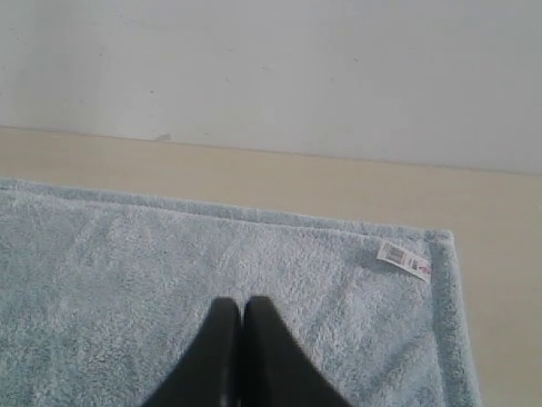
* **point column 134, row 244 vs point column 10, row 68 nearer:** Point column 134, row 244
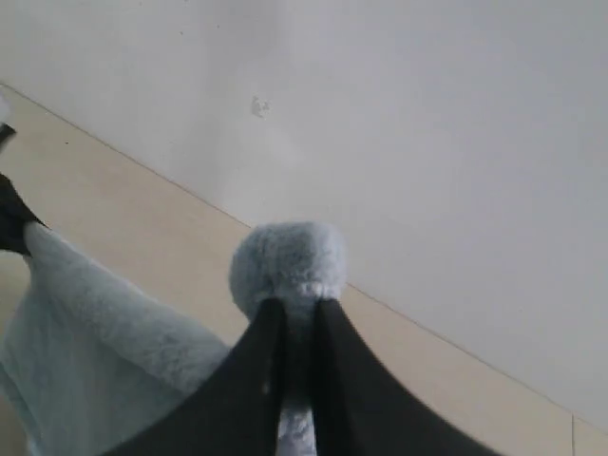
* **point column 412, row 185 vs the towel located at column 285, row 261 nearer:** The towel located at column 285, row 261
